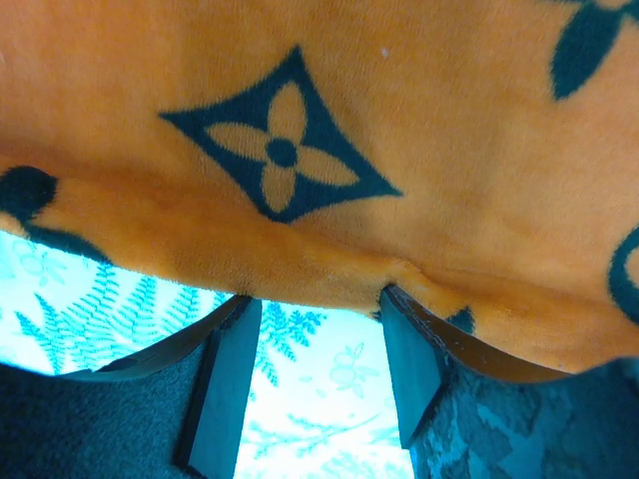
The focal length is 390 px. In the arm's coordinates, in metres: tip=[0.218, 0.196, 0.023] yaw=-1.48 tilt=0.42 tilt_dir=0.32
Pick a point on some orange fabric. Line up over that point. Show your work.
Orange fabric: at (511, 214)
Spot straight below the gripper: (321, 292)
Offset right in the picture ≈ 0.065 m
Offset up in the picture ≈ 0.033 m
Picture right, in the arm's axes = (cos(yaw), sin(yaw)) = (cos(-1.48), sin(-1.48)) = (0.091, -0.996)
Picture up, in the arm's axes = (-sin(yaw), cos(yaw)) = (0.996, 0.091)
Move = offset right × picture right + offset up × picture up = 0.065 × (0.091, -0.996) + 0.033 × (0.996, 0.091) = (0.039, -0.062) m
Goal = tip + move = (0.218, 0.196) + (0.039, -0.062) = (0.257, 0.134) m
Length of the move = √(0.039² + (-0.062)²) = 0.073 m
Lined up already (within 0.02 m)? 0.073 ≥ 0.02, so no
